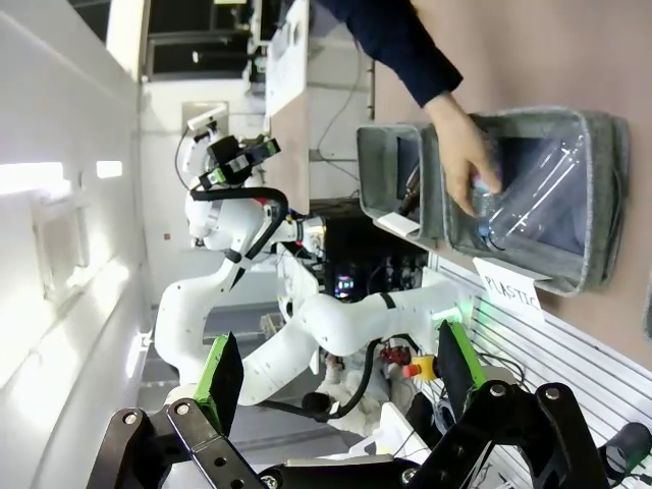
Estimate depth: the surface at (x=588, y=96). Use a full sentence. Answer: In camera coordinates, the surface at (x=588, y=96) has a depth of 0.380m.
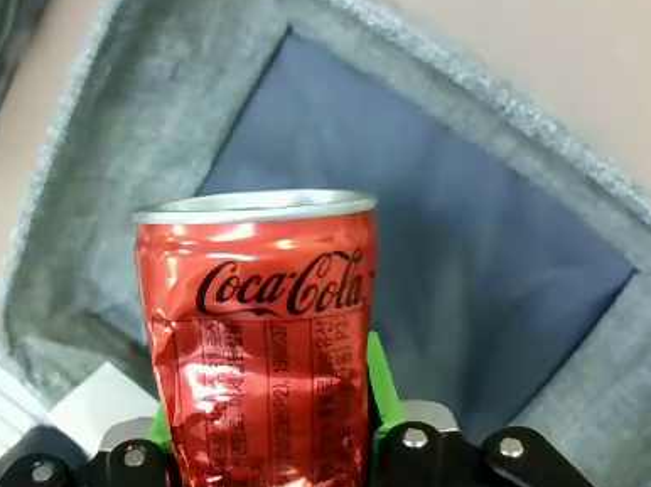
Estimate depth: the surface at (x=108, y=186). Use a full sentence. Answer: In camera coordinates, the surface at (x=108, y=186) has a depth of 0.272m.
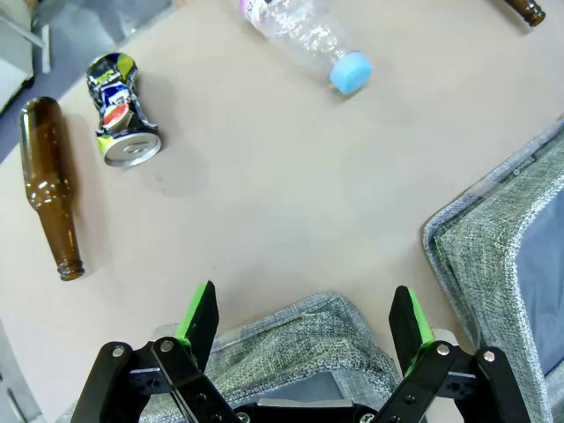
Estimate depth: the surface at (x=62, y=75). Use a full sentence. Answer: In camera coordinates, the surface at (x=62, y=75) has a depth of 1.464m.
